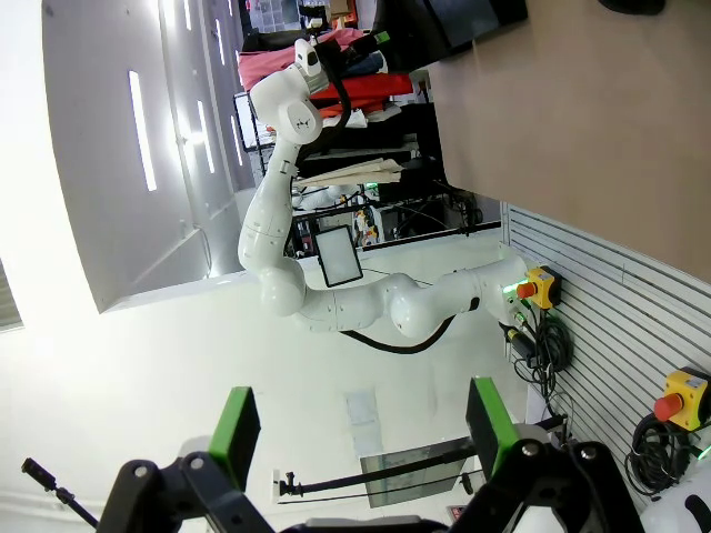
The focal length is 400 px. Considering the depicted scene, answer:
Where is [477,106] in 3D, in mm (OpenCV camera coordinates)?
(275, -374, 826)

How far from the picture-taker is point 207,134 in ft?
15.698

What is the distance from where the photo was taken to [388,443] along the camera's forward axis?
224.5cm

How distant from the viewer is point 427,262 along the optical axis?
1399 millimetres

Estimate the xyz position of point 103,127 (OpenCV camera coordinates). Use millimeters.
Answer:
(-1652, -954, 2168)

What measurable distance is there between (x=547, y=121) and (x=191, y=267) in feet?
11.703

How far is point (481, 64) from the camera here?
2.444 ft

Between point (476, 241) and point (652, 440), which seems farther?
point (476, 241)

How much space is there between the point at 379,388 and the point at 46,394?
6.184ft

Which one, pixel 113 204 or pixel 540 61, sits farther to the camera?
pixel 113 204

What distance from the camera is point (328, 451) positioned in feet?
6.990

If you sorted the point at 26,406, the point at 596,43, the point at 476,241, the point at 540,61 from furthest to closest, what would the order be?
the point at 26,406 > the point at 476,241 > the point at 540,61 > the point at 596,43

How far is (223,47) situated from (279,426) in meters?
6.505

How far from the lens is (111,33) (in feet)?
7.356

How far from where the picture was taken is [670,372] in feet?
1.783

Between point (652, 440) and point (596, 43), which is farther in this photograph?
point (652, 440)

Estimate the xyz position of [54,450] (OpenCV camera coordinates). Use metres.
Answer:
(-1.795, 1.066, 1.753)

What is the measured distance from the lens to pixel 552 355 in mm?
940

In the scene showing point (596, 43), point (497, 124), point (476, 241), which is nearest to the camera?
point (596, 43)

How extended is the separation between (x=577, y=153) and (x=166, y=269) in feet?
9.980

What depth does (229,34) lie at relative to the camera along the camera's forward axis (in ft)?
20.161

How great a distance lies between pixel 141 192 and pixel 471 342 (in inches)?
99.68

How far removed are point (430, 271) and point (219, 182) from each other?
4.548 m
